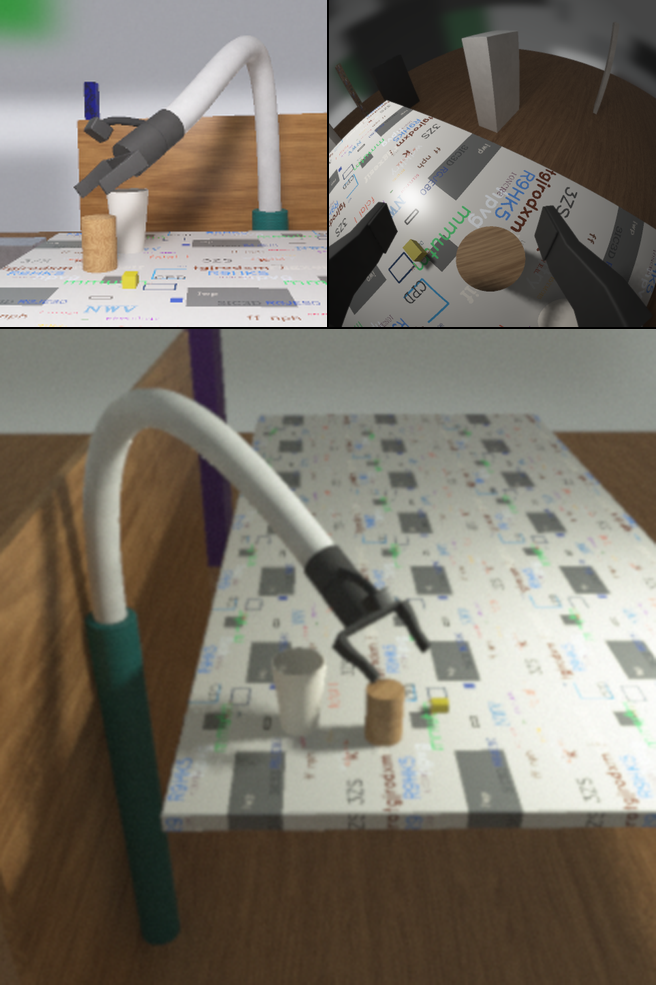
is the cylinder at <491, 259> nearer to camera compared to the block at <415, 251>
Format: JSON

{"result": true}

is point <551, 122> nearer to camera compared to point <509, 52>
Format: JSON

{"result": false}

is point <409, 83> nearer to camera compared to point <366, 212>
Format: JSON

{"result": false}

is point <565, 107> nearer to camera compared to point <601, 219>
Format: JSON

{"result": false}

how far away is point <452, 182> from the camera in this shot
In inches, please. Format: JSON

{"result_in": 9.4}

